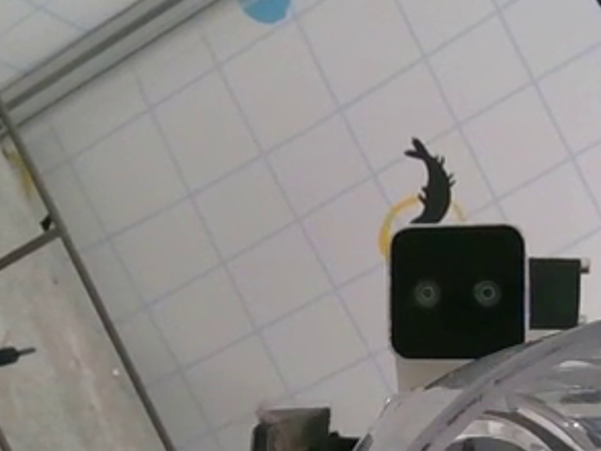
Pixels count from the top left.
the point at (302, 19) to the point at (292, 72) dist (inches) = 1.9
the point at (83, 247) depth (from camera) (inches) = 31.4
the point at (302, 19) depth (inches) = 29.8
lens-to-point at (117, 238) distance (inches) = 31.1
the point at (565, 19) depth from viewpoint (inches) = 27.9
